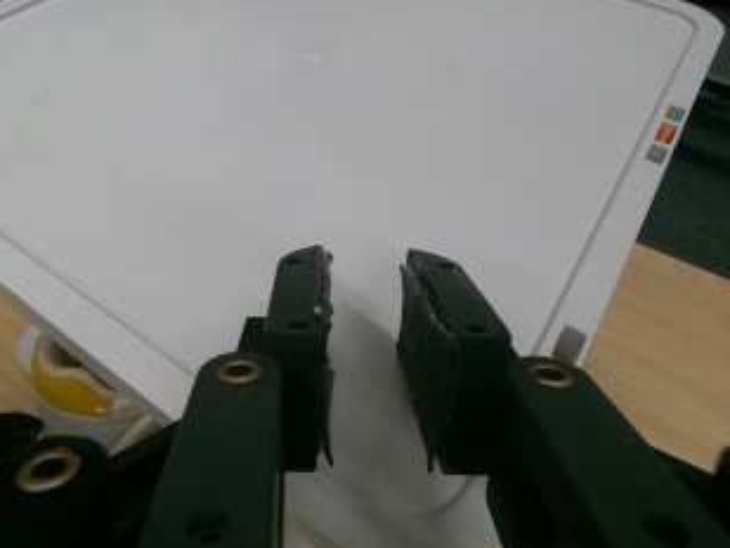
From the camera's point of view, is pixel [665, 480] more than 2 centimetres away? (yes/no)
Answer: yes
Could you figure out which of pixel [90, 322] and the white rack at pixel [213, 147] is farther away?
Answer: the white rack at pixel [213, 147]
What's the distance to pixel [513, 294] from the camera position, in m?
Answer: approx. 0.127 metres
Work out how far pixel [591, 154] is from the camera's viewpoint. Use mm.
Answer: approx. 162 millimetres
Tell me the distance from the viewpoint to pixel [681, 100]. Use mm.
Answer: approx. 183 millimetres
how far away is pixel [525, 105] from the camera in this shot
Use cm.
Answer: approx. 17.6 centimetres
